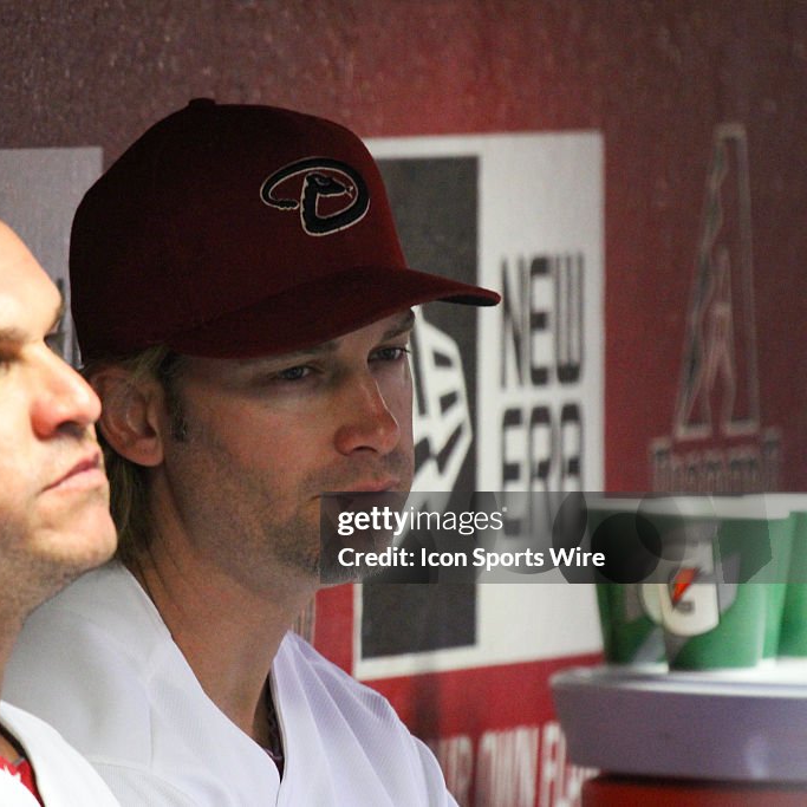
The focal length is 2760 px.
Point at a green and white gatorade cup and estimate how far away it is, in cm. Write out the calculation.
Position in the image: (713, 580)
Endpoints: (710, 496), (715, 668)
Span in pixels = √((715 − 710)² + (668 − 496)²) = 172 px
True span ≈ 11.6 cm
Distance = focal length × true span ÷ span in pixels = 2760 × 11.6 ÷ 172 = 186.1 cm
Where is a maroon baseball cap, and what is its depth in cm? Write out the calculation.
Position in the image: (240, 241)
Endpoints: (72, 248), (494, 292)
Span in pixels = √((494 − 72)² + (292 − 248)²) = 424 px
True span ≈ 23.8 cm
Distance = focal length × true span ÷ span in pixels = 2760 × 23.8 ÷ 424 = 154.9 cm
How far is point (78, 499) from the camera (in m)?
1.326
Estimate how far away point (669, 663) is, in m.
1.858
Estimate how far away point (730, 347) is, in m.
2.411
